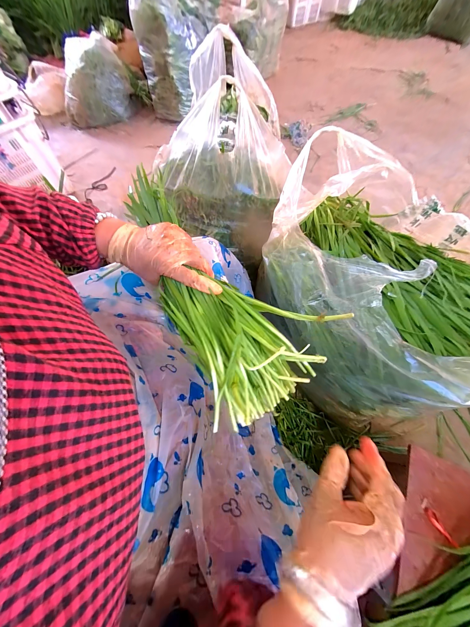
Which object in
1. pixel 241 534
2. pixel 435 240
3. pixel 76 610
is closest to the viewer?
pixel 76 610

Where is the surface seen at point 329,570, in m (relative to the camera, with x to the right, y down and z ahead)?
(0.078, 0.210, 0.184)

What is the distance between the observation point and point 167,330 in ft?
1.435

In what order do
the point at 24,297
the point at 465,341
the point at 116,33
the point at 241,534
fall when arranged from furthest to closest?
the point at 116,33 → the point at 465,341 → the point at 241,534 → the point at 24,297

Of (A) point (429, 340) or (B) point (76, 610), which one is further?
(A) point (429, 340)

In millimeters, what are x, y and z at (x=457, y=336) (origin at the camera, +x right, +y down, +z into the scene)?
(373, 39, 377)

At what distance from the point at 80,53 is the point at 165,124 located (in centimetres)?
59.9

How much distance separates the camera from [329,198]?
59.0cm

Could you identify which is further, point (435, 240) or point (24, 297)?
point (435, 240)

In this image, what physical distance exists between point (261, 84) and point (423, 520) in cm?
104.0

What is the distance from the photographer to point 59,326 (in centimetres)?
19.4

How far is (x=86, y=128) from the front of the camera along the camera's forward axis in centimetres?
162.0

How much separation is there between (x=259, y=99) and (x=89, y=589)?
39.60 inches

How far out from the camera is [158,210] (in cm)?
40.3

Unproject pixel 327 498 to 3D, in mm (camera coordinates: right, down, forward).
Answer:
(90, 180, 219)

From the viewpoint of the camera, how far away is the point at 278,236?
1.610 ft

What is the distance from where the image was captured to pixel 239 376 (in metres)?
0.282

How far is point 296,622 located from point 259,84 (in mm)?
992

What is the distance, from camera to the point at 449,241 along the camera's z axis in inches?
21.24

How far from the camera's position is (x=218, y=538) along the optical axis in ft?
0.929

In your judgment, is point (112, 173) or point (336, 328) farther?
point (112, 173)

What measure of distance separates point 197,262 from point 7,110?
4.279 ft

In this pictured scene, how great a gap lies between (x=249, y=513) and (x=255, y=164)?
0.733m
